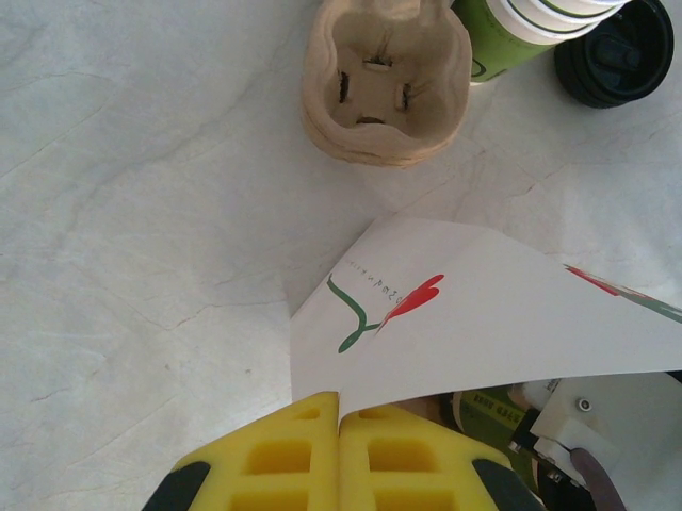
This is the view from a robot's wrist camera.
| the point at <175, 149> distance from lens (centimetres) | 31.5 |
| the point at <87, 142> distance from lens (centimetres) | 30.4 |
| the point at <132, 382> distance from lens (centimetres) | 31.1 |
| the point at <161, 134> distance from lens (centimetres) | 31.3 |
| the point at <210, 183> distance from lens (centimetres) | 32.0 |
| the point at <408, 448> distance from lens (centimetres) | 7.1 |
